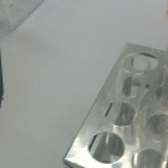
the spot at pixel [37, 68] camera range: 12.3 inches.
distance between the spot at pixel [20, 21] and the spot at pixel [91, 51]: 3.9 inches.
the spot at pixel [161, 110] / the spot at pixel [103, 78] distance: 5.0 inches.
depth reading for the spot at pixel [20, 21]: 14.3 inches.
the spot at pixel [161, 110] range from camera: 6.9 inches.
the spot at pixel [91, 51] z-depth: 12.9 inches.
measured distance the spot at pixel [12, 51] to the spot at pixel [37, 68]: 1.7 inches.
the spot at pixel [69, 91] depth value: 11.4 inches.
